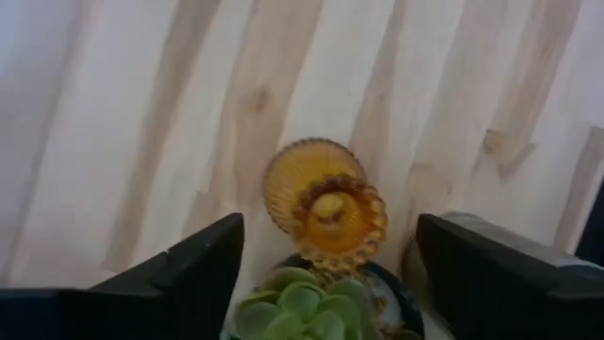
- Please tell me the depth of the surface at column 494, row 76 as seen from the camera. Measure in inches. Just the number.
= 9.4
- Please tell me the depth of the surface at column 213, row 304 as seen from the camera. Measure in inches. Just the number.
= 3.2
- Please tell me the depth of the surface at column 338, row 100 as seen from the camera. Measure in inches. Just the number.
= 8.7
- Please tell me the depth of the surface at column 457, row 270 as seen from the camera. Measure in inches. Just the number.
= 3.3
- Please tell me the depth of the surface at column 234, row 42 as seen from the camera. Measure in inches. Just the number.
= 8.1
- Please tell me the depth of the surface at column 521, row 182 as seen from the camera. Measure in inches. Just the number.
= 9.9
